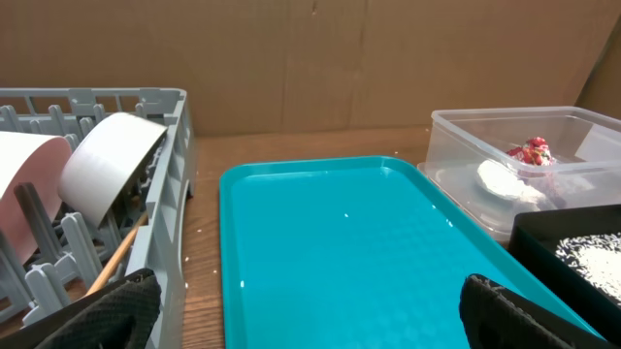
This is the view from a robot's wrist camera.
1. How close are the fingertips to the teal plastic tray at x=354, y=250, distance-wise? Reply in plain English.
26.7cm in a straight line.
2. Q: lateral offset of the grey lattice plastic dish rack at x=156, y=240 from the end effector's fingertips. Reply in plain English.
Looks like 11.1cm to the left.
3. In gripper-forward terms, how far away is the grey lattice plastic dish rack from the tips? Reply in plain English.
Around 11.1cm forward.
